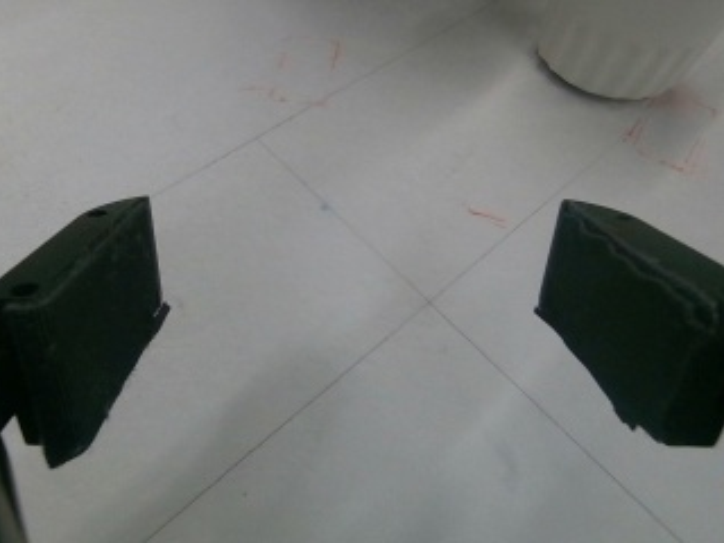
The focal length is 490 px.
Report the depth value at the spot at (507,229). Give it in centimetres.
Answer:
17.6
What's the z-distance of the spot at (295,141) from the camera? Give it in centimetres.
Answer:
18.9
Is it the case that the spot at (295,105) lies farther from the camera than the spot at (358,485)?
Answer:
yes
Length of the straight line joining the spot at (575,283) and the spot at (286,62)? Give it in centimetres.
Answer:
16.7
